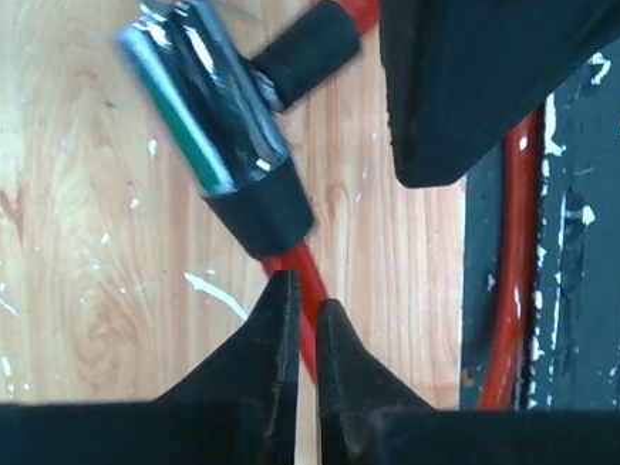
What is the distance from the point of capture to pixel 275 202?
137mm

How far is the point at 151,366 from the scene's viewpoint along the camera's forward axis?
285 mm

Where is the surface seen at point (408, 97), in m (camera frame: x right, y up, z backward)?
(0.011, 0.015, -0.068)

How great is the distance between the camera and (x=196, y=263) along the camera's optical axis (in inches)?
10.92

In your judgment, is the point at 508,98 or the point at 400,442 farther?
the point at 508,98

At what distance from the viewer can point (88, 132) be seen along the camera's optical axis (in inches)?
10.68

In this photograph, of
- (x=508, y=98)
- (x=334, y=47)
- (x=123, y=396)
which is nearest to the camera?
(x=508, y=98)

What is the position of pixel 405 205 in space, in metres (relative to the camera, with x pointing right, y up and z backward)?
(0.042, 0.012, -0.270)

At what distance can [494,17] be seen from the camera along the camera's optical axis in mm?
59

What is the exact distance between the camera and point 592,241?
0.880 ft

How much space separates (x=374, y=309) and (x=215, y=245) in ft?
0.253

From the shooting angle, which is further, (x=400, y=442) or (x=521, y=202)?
(x=521, y=202)

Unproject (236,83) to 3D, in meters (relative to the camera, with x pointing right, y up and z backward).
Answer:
(-0.015, 0.031, -0.129)

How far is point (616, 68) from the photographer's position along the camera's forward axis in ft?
0.846

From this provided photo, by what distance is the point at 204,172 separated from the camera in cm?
13.3

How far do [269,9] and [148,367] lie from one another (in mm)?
169

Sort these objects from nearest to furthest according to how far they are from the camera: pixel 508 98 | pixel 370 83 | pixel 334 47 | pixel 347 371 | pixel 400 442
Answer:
1. pixel 400 442
2. pixel 508 98
3. pixel 347 371
4. pixel 334 47
5. pixel 370 83

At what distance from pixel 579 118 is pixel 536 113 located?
18 millimetres

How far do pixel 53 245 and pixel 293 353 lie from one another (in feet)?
0.679

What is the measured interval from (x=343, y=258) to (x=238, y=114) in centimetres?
15.2

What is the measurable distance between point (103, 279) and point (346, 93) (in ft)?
0.451

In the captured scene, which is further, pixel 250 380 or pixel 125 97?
pixel 125 97

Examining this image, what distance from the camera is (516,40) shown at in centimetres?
6.5
